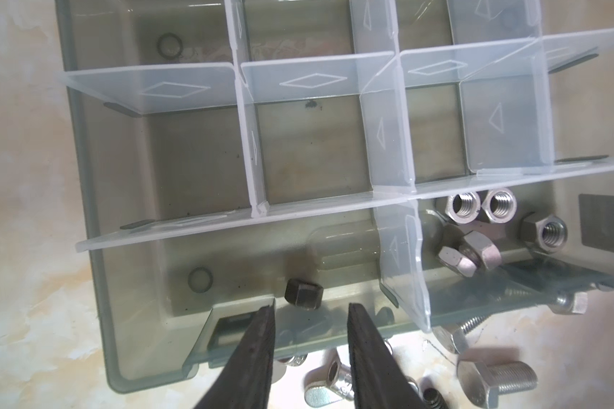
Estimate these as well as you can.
1. Still short of the dividers at pixel column 311, row 79 after the jaws advance 32 mm straight ahead? Yes or no?
yes
2. The dividers at pixel column 311, row 79, left or right of the fingertips, and how much in mm? Tell me briefly.
Probably 3 mm to the right.
3. Please tell me how far I should go up or down in the gripper frame to center on the dividers at pixel column 311, row 79. Measure in mm. Tell me briefly.
78 mm up.
